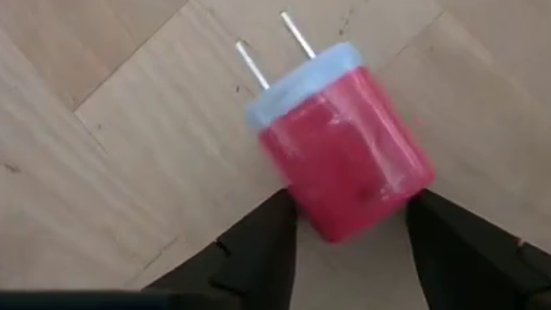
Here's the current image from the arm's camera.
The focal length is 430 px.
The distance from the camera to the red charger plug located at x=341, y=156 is 3 inches.
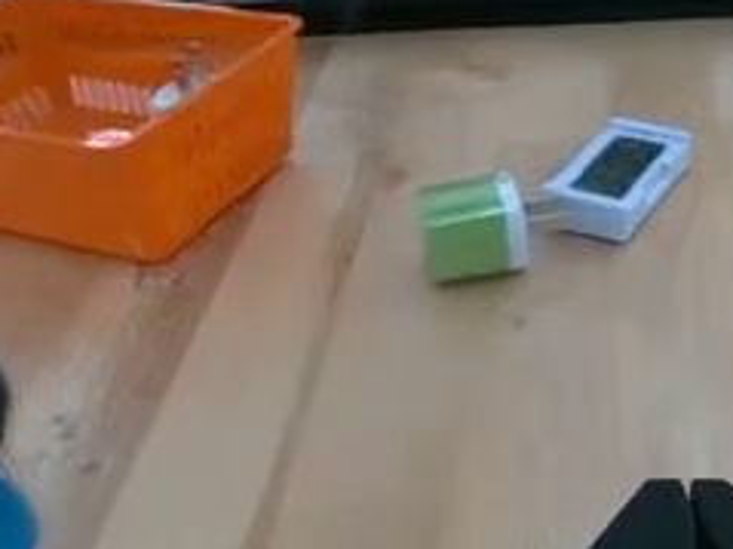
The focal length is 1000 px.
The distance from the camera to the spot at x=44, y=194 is 15 inches.
